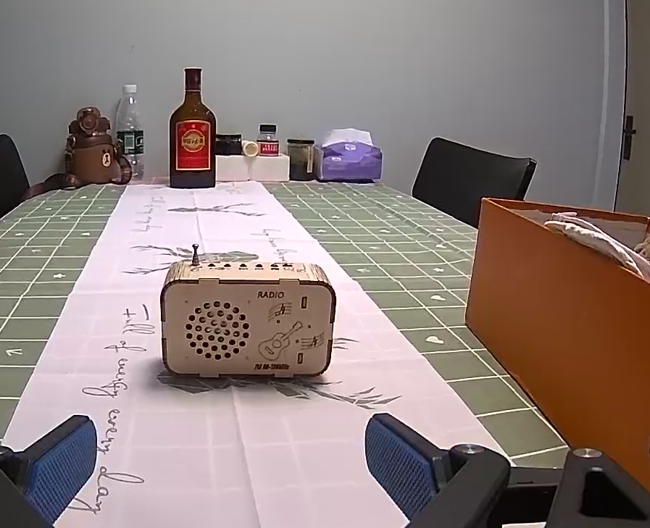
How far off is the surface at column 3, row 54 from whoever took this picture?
1.026 m, roughly.
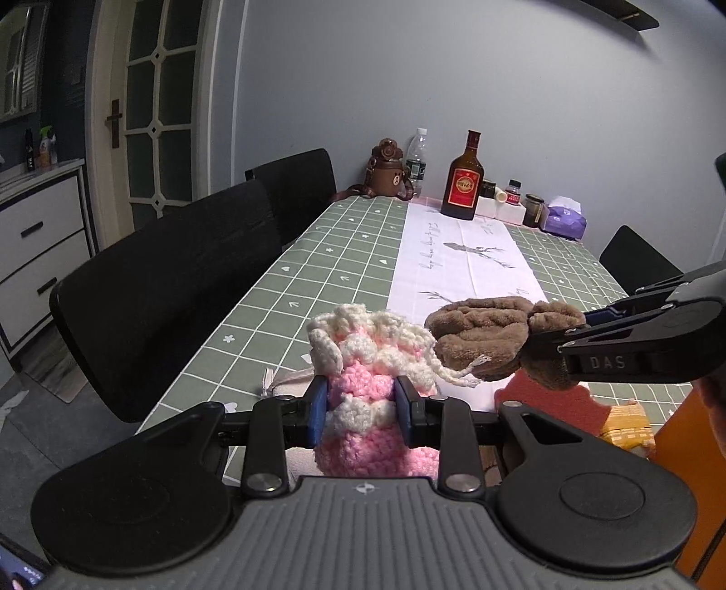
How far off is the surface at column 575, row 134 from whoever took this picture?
0.828 m, roughly.
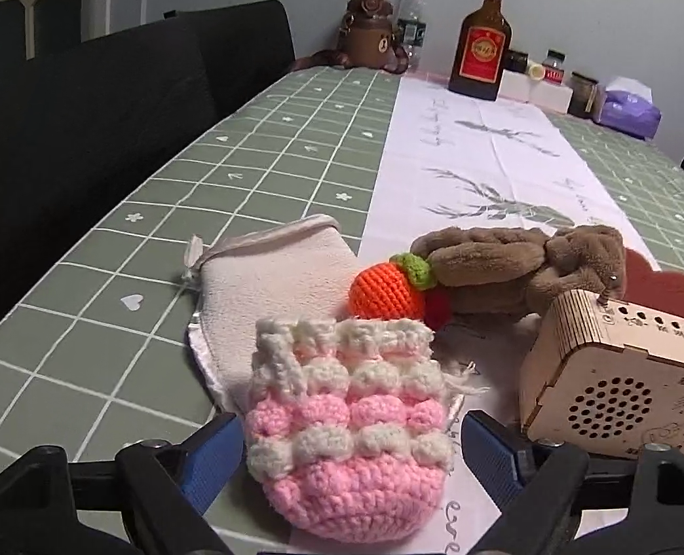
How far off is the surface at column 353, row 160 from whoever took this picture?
0.486 m, roughly.
